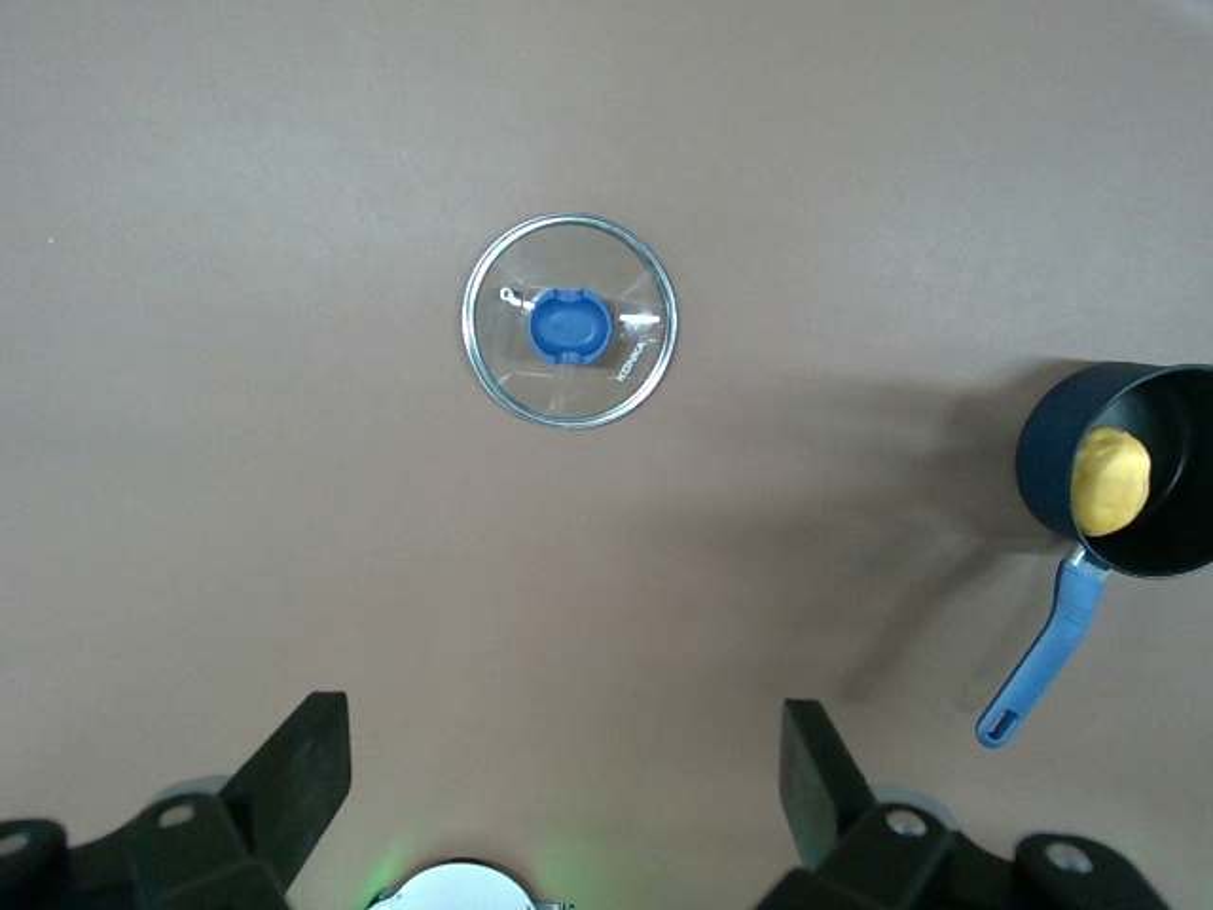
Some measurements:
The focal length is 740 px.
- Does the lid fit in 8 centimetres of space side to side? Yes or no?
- No
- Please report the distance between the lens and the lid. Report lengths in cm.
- The lid lies at roughly 54.8 centimetres from the camera.
